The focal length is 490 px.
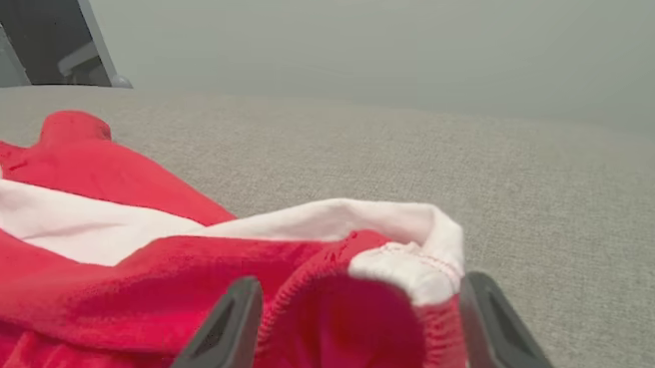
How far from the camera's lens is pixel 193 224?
0.192 m

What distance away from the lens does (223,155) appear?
326 mm

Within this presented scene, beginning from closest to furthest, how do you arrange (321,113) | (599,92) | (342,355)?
(342,355) → (321,113) → (599,92)

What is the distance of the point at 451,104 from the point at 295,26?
0.222m

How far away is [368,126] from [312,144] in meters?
0.045

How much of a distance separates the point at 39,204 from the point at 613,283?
0.238 m

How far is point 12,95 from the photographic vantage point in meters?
0.506

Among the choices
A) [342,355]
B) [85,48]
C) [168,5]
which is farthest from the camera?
[85,48]

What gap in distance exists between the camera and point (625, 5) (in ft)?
1.577

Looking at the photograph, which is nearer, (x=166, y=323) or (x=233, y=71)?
(x=166, y=323)

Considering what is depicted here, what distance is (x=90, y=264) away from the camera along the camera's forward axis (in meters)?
0.177

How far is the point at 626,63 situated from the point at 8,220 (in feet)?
1.842

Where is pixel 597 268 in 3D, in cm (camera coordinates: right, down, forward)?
(11.3, 3.5, 19.7)

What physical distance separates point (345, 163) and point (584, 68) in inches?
14.79

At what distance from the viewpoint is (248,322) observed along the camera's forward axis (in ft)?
0.297

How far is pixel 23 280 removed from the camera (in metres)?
0.175

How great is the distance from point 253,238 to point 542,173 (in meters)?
0.184

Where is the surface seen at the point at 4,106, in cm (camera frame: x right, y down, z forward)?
(-30.7, -7.4, 48.1)

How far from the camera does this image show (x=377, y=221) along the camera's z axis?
13.4 cm

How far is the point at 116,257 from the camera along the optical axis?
18.5 centimetres

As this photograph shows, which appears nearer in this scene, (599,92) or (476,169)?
(476,169)

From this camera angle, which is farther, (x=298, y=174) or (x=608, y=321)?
(x=298, y=174)

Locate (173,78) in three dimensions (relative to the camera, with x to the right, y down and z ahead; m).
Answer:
(-0.231, -0.159, 0.758)
